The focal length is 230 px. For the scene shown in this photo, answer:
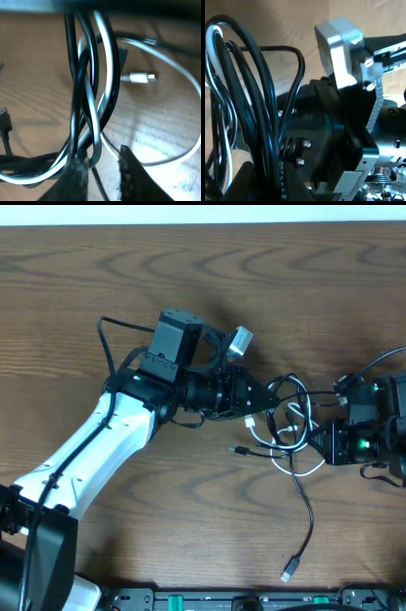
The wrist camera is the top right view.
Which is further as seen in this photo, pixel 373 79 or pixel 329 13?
pixel 329 13

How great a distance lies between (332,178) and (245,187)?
4.72 inches

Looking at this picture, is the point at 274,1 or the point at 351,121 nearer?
the point at 351,121

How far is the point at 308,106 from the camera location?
198mm

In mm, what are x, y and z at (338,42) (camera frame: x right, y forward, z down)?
(19, 145, -36)

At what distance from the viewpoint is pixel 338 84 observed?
0.162 m

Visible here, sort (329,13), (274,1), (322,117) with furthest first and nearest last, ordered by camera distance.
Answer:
(329,13), (274,1), (322,117)

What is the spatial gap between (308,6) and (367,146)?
1.744 feet

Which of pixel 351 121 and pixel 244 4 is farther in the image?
pixel 244 4

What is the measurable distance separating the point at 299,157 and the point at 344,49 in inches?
3.46

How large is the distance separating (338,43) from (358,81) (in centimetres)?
2.9

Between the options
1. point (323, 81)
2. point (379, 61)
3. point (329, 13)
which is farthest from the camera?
point (329, 13)

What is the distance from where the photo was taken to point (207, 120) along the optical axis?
288 mm

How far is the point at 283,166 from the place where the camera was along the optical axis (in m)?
0.088

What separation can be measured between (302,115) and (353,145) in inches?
1.64

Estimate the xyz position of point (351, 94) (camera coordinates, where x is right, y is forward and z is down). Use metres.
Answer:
(0.034, 0.183, -0.005)

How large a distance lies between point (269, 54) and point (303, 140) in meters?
0.292

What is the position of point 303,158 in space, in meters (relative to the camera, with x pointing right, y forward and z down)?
(-0.002, 0.182, 0.044)

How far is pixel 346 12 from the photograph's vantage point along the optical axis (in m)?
0.791

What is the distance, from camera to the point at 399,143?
0.198 meters

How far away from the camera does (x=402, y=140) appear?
19.9 centimetres

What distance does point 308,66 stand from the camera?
2.124 feet

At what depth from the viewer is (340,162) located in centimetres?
17.0
